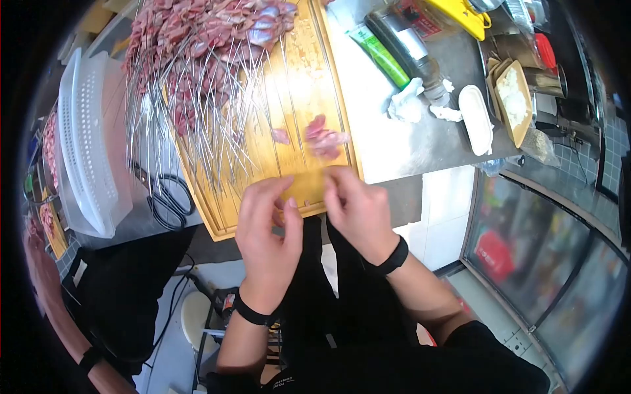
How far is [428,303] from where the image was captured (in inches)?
10.21

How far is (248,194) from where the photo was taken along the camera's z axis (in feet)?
0.656

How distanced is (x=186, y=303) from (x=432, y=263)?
76.47 inches

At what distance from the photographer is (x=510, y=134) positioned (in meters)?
0.281

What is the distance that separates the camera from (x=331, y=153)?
269 millimetres

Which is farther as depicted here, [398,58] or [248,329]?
[398,58]

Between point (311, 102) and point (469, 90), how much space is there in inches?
12.07

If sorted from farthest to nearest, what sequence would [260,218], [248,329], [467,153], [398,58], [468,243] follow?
[468,243], [467,153], [398,58], [248,329], [260,218]

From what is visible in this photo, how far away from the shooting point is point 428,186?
1277 mm

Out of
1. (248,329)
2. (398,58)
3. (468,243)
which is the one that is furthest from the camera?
(468,243)

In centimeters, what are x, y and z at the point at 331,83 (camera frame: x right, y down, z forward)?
(0.5, -16.4, 24.6)

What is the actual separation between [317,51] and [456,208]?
1627 millimetres

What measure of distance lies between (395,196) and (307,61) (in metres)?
1.099

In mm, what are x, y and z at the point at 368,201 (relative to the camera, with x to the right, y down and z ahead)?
(46, 0, 232)

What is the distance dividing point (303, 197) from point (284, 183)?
0.089 meters

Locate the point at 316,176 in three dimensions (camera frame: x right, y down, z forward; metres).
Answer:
(-0.017, -0.036, 0.292)

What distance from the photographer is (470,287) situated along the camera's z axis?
4.701 ft

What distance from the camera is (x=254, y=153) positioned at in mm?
267

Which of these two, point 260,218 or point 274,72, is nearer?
point 260,218

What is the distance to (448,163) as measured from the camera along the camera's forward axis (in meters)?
0.347

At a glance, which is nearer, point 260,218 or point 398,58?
point 260,218

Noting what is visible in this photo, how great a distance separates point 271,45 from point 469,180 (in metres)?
1.692

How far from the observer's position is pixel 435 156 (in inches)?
13.32
